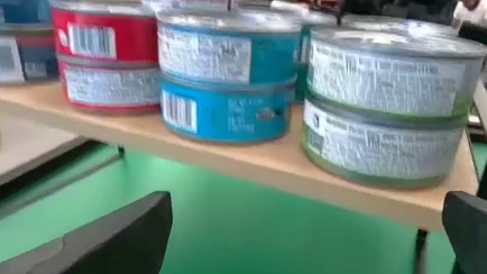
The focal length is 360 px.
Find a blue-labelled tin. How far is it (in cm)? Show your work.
Pixel: (210, 112)
Endpoints: (162, 108), (290, 111)
Apparent size = √((290 − 162)² + (111 − 108)²) = 128 px
Actual size ≈ 7.5 cm
Depth = focal length × actual size / apparent size = 360 × 7.5 / 128 = 21.1 cm
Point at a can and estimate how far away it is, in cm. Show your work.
Pixel: (397, 75)
Endpoints: (310, 67), (477, 81)
Apparent size = √((477 − 310)² + (81 − 67)²) = 168 px
Actual size ≈ 7.6 cm
Depth = focal length × actual size / apparent size = 360 × 7.6 / 168 = 16.3 cm
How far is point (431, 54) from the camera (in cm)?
14.8
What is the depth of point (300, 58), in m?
0.238
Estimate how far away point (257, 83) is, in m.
0.196
